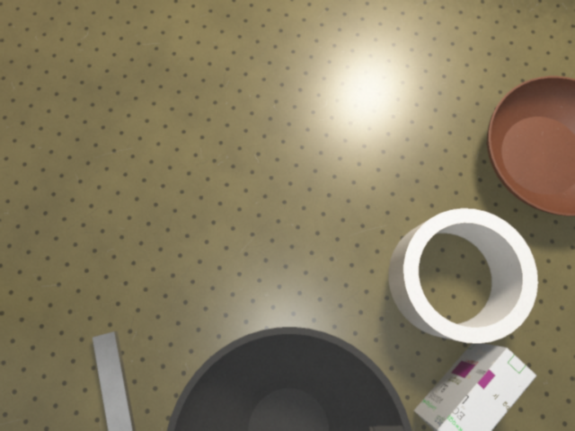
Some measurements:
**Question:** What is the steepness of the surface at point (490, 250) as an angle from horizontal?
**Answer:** 90°

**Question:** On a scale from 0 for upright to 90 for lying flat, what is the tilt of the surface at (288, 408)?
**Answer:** 90°

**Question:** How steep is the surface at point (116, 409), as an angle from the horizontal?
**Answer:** 0°

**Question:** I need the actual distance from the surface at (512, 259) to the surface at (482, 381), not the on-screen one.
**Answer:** 9.3 cm

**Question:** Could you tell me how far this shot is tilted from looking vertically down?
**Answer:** 12°

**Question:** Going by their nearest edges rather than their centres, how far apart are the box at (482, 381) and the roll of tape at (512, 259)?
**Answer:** 0.6 cm

